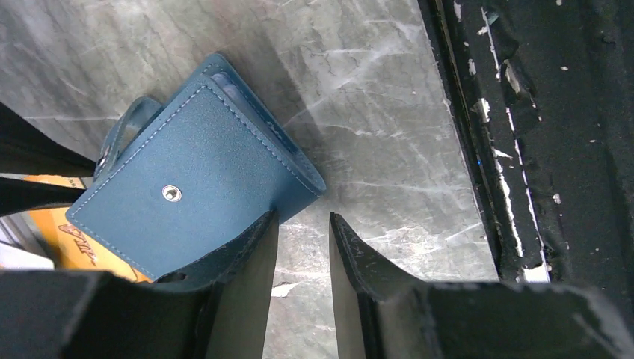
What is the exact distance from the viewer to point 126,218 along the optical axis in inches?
5.92

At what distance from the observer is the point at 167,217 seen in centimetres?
15.0

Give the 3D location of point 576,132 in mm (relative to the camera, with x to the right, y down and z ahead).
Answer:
(105, -20, 128)

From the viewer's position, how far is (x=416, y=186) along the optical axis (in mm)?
150

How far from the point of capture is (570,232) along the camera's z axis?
142 millimetres

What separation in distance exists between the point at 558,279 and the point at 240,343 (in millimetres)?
150

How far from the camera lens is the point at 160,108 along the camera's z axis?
0.154 m

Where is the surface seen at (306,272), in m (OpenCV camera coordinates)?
(-0.006, 0.050, 0.178)

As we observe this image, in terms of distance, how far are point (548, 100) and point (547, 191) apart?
0.039 m

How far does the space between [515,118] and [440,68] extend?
0.121 ft

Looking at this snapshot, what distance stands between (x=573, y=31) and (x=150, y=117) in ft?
0.592

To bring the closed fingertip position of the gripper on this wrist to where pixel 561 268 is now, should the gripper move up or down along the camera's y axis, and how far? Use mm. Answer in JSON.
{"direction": "down", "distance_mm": 23}

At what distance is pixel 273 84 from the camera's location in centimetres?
14.8

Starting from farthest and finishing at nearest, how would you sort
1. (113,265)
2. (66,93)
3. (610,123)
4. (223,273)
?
(113,265)
(66,93)
(610,123)
(223,273)

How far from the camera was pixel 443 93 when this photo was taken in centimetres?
13.5

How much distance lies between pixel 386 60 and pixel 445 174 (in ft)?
0.186

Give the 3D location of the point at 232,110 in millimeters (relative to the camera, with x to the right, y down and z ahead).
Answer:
(-34, -28, 129)

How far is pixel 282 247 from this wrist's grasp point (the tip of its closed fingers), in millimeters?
35

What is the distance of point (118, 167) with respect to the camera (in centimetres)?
14.0

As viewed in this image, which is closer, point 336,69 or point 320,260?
point 336,69

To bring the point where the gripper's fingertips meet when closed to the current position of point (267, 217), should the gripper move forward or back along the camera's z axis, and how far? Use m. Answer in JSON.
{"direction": "back", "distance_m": 0.018}

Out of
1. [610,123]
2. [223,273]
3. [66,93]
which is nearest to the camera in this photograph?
[223,273]

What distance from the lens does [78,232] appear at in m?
0.203

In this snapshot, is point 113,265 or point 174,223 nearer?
point 174,223

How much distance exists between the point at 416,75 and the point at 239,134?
7.8cm

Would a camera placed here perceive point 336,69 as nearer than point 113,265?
Yes

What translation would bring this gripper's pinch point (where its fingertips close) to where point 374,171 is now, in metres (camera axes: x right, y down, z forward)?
(0.033, -0.022, 0.003)
